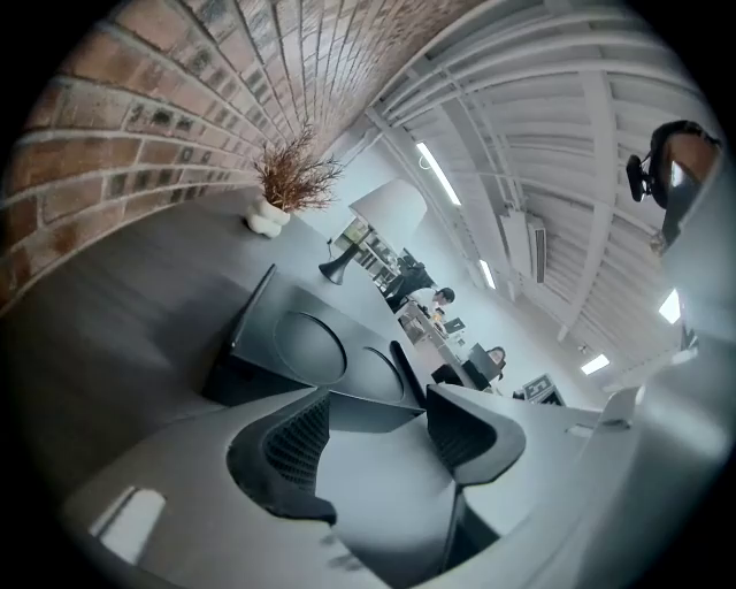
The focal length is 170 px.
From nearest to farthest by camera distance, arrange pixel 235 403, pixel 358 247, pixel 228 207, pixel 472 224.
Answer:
pixel 235 403 → pixel 228 207 → pixel 358 247 → pixel 472 224

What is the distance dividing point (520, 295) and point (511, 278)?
94.1 centimetres

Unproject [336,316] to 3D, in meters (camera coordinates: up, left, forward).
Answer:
(-0.027, 0.047, 0.227)

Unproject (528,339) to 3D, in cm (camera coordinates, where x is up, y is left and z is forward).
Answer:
(-102.2, -367.7, 321.4)

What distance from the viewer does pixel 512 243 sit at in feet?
7.989

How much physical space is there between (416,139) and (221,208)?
340.4 cm

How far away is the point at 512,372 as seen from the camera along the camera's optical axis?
3137 mm

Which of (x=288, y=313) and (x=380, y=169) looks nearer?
(x=288, y=313)

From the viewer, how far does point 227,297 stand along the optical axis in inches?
7.78

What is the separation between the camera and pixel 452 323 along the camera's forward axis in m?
1.820

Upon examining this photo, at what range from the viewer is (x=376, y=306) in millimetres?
699

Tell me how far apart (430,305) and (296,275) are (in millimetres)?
1992

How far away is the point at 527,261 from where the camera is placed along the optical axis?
2381mm

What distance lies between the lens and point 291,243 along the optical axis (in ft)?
1.664

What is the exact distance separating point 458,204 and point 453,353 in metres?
2.446

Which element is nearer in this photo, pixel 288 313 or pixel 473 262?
pixel 288 313

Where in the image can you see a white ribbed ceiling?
[551, 148]

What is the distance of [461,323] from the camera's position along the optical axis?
184.7cm
